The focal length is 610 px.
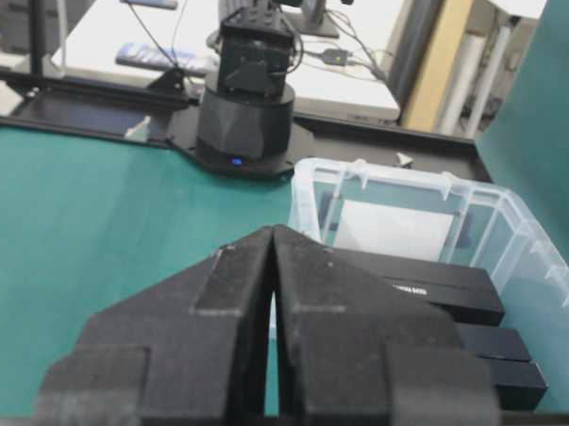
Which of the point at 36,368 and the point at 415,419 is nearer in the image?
the point at 415,419

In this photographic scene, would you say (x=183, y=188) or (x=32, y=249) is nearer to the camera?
(x=32, y=249)

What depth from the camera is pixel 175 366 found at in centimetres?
7.9

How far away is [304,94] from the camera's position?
1149 mm

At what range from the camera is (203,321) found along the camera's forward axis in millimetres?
88

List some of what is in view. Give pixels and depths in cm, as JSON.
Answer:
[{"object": "case", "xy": [525, 237], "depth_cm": 47.4}]

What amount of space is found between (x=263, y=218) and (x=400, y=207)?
0.766 feet

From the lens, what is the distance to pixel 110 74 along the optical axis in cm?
106.6

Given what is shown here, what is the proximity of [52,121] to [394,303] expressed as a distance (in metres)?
0.83

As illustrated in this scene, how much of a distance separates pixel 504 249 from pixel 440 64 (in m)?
1.50

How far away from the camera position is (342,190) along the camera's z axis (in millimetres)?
507

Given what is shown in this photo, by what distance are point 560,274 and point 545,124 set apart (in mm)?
376

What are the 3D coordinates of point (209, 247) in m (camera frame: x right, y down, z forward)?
(-0.079, 0.036, 0.646)

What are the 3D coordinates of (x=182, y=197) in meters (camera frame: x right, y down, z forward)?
(-0.120, -0.018, 0.723)

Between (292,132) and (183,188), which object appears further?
(292,132)

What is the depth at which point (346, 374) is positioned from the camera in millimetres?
78

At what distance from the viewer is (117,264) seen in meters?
0.60

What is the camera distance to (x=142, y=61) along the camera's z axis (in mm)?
1128
